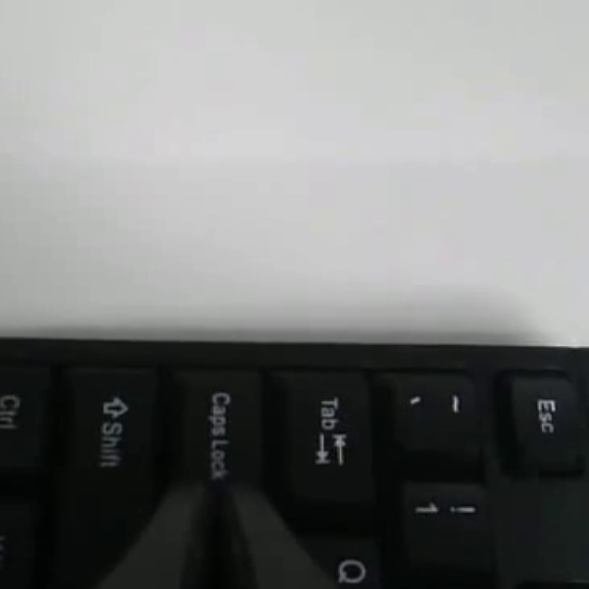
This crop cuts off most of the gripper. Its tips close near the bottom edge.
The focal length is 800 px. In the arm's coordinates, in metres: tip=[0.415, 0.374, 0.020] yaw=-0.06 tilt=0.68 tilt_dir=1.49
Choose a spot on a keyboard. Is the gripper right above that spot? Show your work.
Keyboard: pixel (466, 486)
Spot straight below the gripper: (207, 586)
Error right in the picture ≈ 0.043 m
Error up in the picture ≈ 0.017 m
Picture right, in the arm's axes = (cos(yaw), sin(yaw)) = (cos(-0.06), sin(-0.06)) = (0.998, -0.060)
Picture up, in the arm's axes = (-sin(yaw), cos(yaw)) = (0.060, 0.998)
Move = error right × picture right + error up × picture up = 0.043 × (0.998, -0.060) + 0.017 × (0.060, 0.998) = (0.044, 0.014) m
Target = tip + move = (0.415, 0.374) + (0.044, 0.014) = (0.459, 0.388) m
Distance to move = √(0.044² + 0.014²) = 0.046 m
Lined up (within 0.02 m)? 0.046 ≥ 0.02, so no
